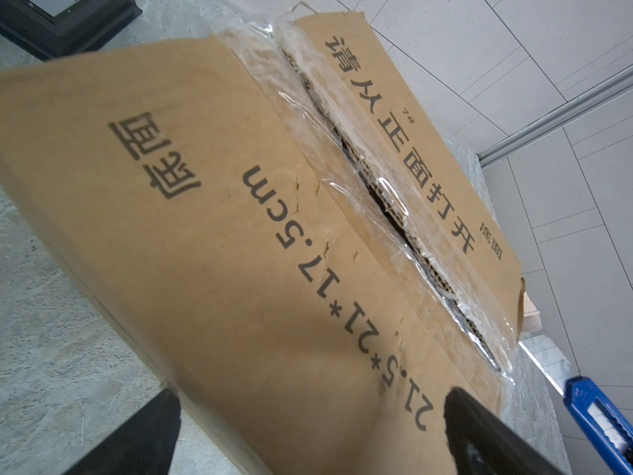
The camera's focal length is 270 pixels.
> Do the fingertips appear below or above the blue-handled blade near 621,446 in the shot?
above
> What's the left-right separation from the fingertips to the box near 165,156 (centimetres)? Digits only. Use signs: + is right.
-4.5
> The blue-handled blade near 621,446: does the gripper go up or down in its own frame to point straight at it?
down
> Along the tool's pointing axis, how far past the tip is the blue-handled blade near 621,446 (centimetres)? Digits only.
3.4
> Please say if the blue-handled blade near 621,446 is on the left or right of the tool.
right
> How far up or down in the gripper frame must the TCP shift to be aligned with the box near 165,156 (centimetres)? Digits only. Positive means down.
-7.2
